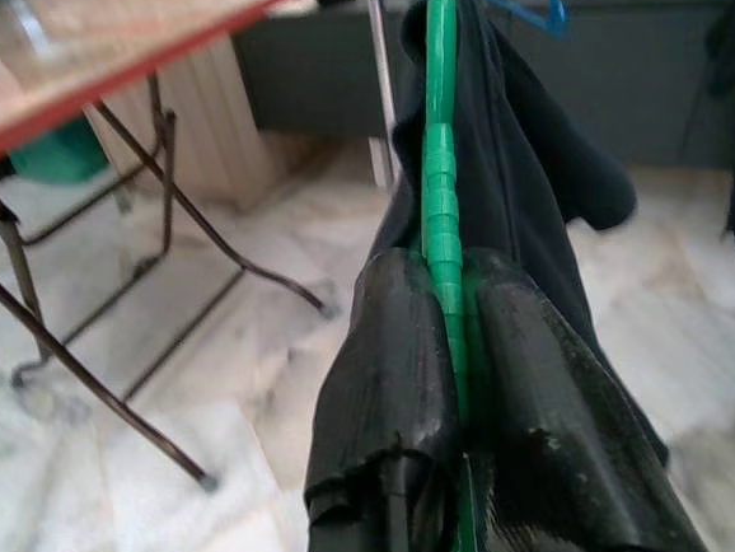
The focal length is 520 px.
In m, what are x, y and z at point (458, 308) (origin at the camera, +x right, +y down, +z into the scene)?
(0.014, 0.005, 0.079)

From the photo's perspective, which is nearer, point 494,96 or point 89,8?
point 494,96

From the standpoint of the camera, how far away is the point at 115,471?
995mm

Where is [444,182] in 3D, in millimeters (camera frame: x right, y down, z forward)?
(15, -19, 104)

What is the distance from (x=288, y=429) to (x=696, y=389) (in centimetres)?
76.4

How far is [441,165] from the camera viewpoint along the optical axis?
0.350ft

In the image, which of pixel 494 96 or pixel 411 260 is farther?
pixel 494 96

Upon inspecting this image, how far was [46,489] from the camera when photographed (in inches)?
38.99

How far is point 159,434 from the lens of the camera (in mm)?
957

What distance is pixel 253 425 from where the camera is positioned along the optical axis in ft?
3.343

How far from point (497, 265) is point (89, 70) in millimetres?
587

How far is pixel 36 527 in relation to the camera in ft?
3.046

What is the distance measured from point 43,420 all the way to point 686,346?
4.529 feet

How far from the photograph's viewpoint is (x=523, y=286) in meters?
0.077

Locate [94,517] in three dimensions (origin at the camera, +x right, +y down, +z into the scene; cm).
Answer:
(-50.1, 44.2, 92.4)

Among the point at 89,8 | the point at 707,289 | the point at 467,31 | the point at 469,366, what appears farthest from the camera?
the point at 707,289

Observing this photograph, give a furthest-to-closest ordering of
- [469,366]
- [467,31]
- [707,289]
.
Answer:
[707,289], [467,31], [469,366]

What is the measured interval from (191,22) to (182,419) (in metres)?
0.770

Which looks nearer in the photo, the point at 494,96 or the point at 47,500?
the point at 494,96

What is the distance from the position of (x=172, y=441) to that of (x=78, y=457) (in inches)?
8.28

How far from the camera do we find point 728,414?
0.903 metres

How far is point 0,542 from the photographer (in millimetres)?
918

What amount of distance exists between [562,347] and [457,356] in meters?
0.015
